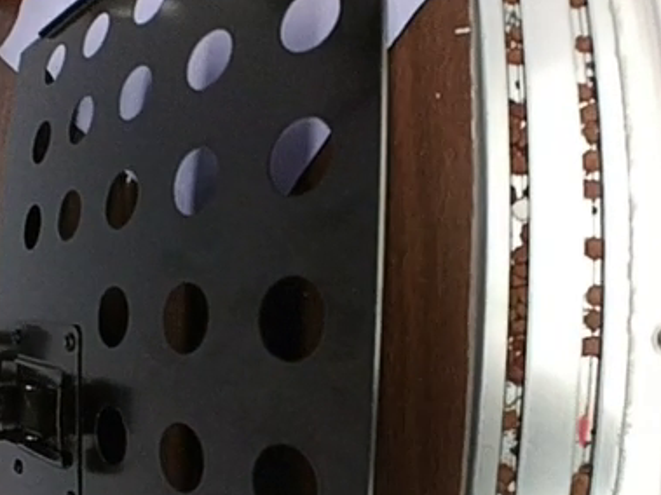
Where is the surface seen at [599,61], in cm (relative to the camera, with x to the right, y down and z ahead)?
(11.1, -7.9, 21.9)

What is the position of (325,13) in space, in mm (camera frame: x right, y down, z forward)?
(-1, -67, 158)

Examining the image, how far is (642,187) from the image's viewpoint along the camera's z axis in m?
0.206

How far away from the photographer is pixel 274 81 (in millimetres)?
165

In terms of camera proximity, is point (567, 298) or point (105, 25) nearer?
point (567, 298)

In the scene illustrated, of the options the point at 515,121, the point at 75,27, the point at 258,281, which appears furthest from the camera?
the point at 75,27

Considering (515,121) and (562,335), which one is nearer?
(562,335)

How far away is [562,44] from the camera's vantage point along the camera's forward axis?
0.746 ft

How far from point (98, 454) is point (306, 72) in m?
0.153

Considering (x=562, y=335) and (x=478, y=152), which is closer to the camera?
(x=562, y=335)

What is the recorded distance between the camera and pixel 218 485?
155mm

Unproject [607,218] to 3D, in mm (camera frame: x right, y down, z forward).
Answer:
(107, -13, 210)

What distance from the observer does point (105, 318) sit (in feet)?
0.679

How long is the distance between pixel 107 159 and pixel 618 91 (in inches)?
8.10

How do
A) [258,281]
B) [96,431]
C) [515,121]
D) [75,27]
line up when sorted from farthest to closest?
1. [75,27]
2. [515,121]
3. [96,431]
4. [258,281]

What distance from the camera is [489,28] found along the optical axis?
241 mm

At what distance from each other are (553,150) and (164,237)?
0.501 feet

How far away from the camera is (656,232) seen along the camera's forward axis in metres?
0.201

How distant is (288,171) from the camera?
15.7 cm

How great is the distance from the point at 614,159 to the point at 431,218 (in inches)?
3.12

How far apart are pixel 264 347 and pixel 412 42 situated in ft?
0.548

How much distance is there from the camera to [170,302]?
0.181 m

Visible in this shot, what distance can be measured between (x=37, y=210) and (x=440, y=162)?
0.190 metres
